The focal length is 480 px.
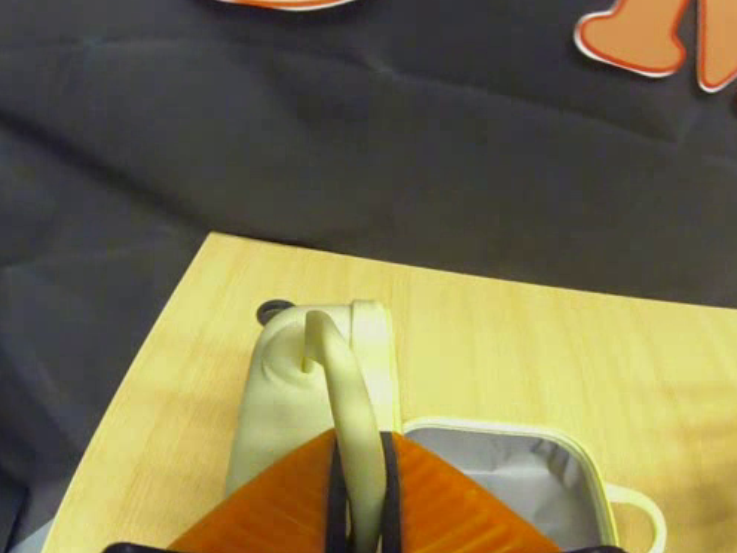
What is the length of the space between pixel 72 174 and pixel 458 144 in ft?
1.81

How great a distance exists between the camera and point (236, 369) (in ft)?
1.77

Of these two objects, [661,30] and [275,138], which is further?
[275,138]

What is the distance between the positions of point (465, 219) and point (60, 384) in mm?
861

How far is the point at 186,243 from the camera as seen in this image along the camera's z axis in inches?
27.95

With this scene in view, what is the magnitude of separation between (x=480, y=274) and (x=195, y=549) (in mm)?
636

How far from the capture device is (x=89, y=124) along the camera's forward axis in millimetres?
524

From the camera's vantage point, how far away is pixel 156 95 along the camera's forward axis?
50.2 centimetres

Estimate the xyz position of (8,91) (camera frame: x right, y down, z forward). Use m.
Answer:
(-0.503, -0.275, 0.470)

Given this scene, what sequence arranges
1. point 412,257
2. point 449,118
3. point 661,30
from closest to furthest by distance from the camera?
point 661,30 → point 449,118 → point 412,257

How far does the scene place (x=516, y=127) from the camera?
47.0 centimetres

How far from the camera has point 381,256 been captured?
68.7cm

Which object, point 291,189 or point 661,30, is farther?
point 291,189

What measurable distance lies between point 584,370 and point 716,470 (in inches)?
10.50

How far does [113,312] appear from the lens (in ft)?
2.52

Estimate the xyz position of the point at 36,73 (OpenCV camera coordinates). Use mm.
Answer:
(-440, -290, 458)

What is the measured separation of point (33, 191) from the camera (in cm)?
59.5
